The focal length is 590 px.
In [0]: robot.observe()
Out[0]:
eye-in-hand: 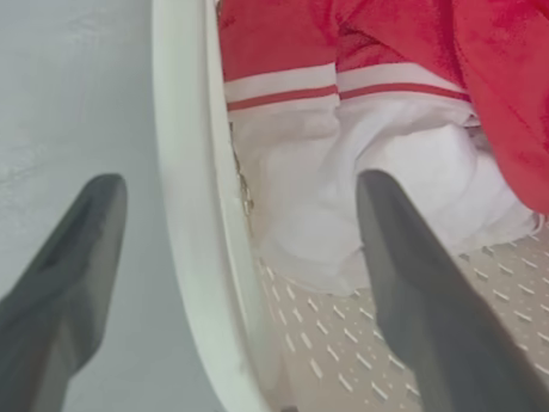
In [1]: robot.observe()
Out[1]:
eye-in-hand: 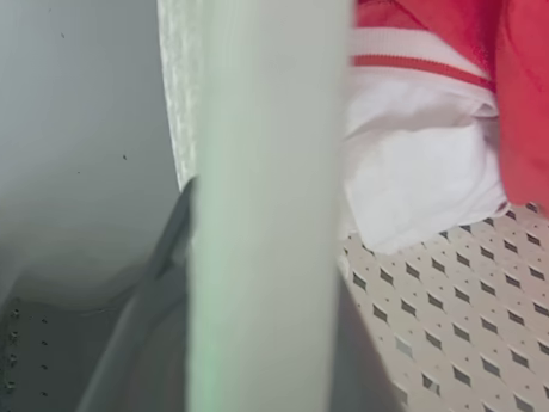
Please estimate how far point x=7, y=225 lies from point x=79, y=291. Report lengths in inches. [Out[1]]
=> 3.4 inches.
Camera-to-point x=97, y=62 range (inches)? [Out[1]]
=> 16.2 inches.
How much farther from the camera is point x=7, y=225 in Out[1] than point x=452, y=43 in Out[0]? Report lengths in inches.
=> 8.3 inches.
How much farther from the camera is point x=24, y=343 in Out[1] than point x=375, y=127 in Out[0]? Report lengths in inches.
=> 6.8 inches.
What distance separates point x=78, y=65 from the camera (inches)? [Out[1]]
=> 16.1 inches.
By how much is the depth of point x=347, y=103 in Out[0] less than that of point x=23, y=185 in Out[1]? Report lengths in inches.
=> 7.1 inches.
